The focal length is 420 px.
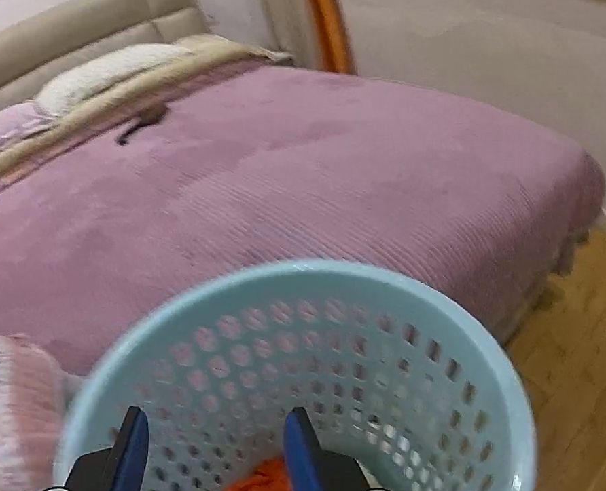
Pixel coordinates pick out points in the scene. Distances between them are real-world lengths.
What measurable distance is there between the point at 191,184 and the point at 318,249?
1.222 feet

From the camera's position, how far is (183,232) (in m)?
0.695

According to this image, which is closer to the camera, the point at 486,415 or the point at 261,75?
the point at 486,415

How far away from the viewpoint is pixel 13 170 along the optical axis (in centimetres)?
122.7

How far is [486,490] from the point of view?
0.597 ft

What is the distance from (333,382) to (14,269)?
729 mm

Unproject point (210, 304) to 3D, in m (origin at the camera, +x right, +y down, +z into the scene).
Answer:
(-0.065, 0.041, 0.289)

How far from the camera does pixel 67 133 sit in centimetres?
132.4

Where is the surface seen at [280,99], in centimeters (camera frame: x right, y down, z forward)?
(-5.2, -45.2, 123.7)

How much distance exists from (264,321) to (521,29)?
1622 mm

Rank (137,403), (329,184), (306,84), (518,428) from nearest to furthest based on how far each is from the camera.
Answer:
(518,428)
(137,403)
(329,184)
(306,84)

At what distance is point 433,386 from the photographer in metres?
0.271

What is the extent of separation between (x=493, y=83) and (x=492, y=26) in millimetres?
249

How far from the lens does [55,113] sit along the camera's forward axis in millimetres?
1355

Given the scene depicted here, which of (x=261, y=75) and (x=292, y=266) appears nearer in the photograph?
(x=292, y=266)

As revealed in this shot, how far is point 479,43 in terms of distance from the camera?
1.491 m

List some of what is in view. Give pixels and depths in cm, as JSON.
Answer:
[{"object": "blue basket", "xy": [520, 395], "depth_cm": 19.2}]

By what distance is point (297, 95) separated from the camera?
49.22 inches
